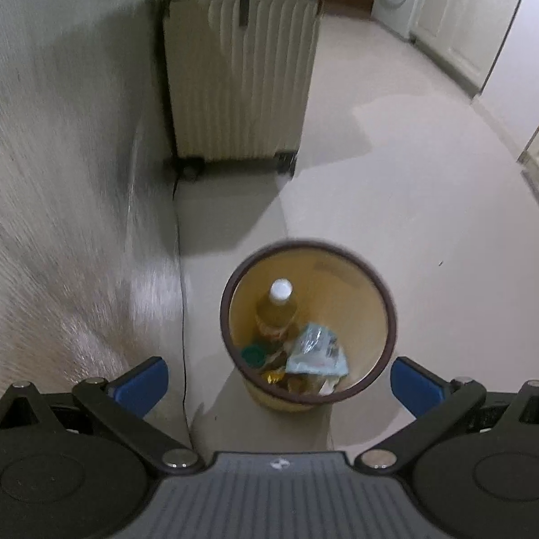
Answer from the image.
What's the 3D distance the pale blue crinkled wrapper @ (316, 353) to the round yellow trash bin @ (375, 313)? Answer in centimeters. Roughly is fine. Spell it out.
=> Fourteen centimetres
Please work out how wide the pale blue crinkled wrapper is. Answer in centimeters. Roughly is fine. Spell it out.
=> Nine centimetres
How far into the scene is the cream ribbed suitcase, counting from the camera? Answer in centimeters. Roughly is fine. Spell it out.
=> Sixty-eight centimetres
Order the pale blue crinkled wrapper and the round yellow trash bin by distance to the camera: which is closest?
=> The round yellow trash bin
